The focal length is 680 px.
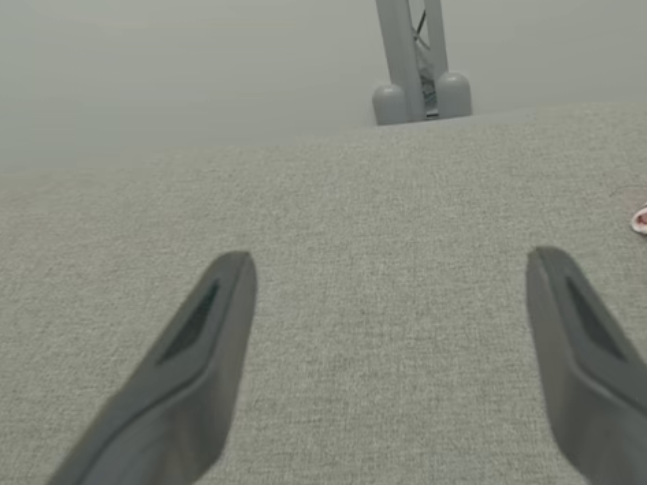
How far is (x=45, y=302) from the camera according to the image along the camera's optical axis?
348 mm

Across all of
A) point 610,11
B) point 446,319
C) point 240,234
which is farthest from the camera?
point 610,11

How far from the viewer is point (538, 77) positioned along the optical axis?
76.3 centimetres

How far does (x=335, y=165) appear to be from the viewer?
0.40 metres

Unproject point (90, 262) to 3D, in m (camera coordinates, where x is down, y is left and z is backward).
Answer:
(0.010, 0.120, -0.368)

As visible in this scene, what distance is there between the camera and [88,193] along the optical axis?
442mm

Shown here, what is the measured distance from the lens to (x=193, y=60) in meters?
0.79

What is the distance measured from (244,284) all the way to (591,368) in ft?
0.16

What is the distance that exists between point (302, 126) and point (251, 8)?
0.16 metres

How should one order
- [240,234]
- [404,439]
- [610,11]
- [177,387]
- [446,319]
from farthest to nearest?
[610,11], [240,234], [446,319], [404,439], [177,387]

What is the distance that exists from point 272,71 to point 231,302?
723 millimetres

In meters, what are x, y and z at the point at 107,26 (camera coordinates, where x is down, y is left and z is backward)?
(-0.246, 0.247, -0.770)

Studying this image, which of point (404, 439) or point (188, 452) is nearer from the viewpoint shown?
point (188, 452)

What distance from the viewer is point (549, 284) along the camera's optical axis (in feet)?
0.32

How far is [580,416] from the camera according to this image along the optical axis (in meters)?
0.09

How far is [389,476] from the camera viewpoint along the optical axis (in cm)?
23.2

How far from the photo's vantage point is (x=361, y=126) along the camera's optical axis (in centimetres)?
82.2

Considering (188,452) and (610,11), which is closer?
(188,452)

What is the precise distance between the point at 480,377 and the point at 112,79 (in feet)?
2.24

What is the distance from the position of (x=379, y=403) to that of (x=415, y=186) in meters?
0.14

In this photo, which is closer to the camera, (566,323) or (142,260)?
(566,323)

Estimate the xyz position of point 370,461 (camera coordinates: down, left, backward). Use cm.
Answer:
(7.3, -1.6, -23.8)

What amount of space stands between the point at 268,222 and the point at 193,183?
8.1 cm
